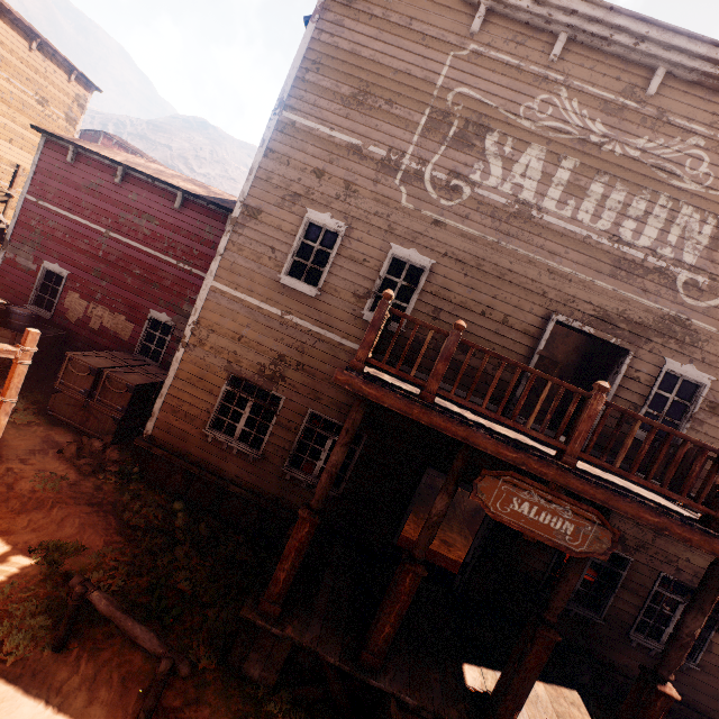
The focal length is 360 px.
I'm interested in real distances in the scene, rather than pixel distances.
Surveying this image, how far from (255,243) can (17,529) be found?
22.1ft

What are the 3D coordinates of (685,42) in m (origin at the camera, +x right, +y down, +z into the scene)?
(6.12, -5.95, 6.74)

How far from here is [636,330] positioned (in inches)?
287

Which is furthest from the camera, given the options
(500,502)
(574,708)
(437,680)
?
(574,708)

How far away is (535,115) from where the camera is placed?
24.1ft

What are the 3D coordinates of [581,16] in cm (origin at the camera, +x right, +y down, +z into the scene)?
(431, -666, 698)

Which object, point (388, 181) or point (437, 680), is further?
point (388, 181)

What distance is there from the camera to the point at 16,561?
5.54m

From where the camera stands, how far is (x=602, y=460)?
176 inches

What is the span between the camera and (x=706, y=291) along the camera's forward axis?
7133 millimetres

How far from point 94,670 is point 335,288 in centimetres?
704

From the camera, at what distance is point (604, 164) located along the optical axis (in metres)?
7.25

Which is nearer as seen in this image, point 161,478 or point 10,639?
point 10,639

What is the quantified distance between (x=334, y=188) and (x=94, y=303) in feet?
29.5

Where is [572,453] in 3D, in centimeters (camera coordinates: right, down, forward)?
(264, 117, 446)

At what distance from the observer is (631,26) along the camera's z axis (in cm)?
682

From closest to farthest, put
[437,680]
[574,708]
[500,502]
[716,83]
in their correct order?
1. [500,502]
2. [437,680]
3. [574,708]
4. [716,83]

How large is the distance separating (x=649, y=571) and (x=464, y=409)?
5738 millimetres

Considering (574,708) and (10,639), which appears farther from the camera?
(574,708)

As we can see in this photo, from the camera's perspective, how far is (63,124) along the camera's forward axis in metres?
17.1

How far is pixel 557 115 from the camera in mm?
7293

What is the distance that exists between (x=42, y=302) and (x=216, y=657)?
12667 mm

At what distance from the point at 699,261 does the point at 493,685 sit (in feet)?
28.4
